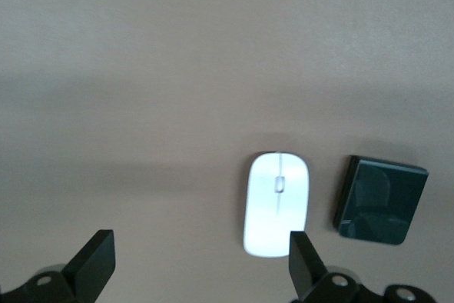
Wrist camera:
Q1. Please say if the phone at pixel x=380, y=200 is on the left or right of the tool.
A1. Right

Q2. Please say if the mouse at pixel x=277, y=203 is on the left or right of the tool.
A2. Right

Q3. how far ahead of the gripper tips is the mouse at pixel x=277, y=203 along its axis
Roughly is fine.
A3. 11cm

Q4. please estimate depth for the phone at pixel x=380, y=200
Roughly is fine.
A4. 29cm

